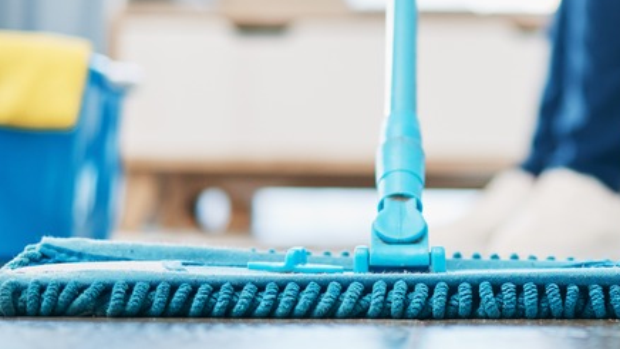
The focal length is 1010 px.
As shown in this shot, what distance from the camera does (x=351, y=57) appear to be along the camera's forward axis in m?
2.39

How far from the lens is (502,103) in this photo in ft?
7.67

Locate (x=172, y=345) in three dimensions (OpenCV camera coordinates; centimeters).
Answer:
(-5, 7, 41)

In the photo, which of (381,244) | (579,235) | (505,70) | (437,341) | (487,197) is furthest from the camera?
(505,70)

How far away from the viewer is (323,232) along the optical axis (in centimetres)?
263

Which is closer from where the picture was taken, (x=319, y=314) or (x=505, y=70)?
(x=319, y=314)

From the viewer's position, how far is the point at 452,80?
2361mm

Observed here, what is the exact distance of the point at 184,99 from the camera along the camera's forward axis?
2.39 meters

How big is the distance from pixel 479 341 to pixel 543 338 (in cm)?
3

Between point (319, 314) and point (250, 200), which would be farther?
point (250, 200)

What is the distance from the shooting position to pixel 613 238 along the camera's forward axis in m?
0.90

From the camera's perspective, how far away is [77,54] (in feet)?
3.67

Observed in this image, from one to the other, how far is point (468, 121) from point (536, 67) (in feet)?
0.67

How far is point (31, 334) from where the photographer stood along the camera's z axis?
1.46 feet

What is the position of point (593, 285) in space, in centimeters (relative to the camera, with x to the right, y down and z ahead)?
(14, 5, 48)

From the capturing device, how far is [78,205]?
3.91 ft

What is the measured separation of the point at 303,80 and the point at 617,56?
4.98ft

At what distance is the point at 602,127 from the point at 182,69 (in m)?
1.58

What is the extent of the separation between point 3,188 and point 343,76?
136cm

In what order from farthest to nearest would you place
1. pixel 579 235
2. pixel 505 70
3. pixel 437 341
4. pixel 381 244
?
pixel 505 70 → pixel 579 235 → pixel 381 244 → pixel 437 341

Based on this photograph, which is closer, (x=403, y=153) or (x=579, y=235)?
(x=403, y=153)

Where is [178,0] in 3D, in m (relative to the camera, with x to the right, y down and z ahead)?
(-0.32, -0.43, 2.51)

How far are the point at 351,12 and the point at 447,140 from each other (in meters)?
0.38
